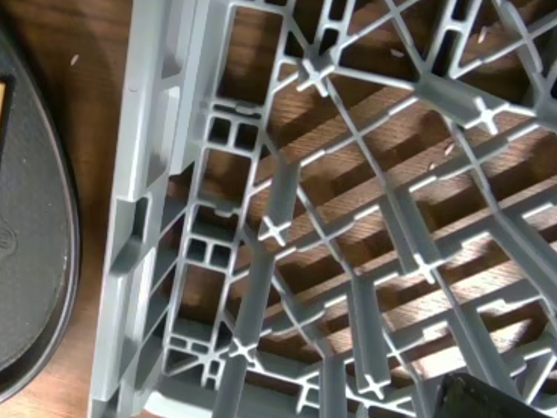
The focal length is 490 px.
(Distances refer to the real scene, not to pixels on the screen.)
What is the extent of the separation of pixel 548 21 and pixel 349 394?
21.5 centimetres

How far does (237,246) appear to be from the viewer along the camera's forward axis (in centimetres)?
26.7

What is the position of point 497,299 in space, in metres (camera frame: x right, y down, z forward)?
(0.110, 0.046, 0.267)

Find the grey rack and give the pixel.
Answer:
[455,175]

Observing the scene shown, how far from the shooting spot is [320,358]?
0.994 ft

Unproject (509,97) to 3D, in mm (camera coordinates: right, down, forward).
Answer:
(106, -52, 245)

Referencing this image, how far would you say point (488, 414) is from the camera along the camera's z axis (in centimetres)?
8.4

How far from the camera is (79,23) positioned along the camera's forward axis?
24.6cm

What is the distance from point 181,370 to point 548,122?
23.4 centimetres

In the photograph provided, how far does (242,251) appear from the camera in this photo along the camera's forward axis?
0.903 feet

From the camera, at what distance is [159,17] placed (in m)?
0.149

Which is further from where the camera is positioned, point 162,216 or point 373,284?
point 373,284

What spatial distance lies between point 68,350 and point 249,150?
0.648 feet

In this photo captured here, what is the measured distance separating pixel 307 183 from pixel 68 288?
0.156 metres

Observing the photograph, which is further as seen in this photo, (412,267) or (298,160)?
(298,160)

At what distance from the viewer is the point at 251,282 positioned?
0.795 feet

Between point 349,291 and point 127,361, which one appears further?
point 349,291

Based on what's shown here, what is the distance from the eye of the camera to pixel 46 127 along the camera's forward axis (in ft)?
0.841
